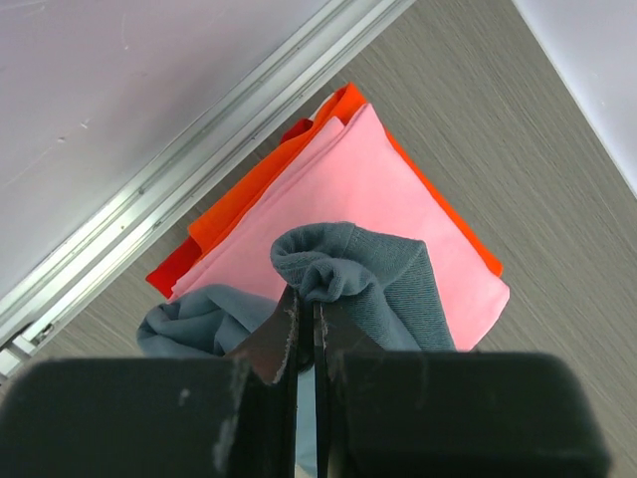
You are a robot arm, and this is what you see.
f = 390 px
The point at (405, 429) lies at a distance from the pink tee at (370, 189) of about 28 centimeters.
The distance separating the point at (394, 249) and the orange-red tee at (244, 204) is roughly 16 centimeters.
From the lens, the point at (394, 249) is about 16 centimeters away.
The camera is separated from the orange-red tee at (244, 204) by 29 centimeters.
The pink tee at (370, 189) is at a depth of 30 centimeters.
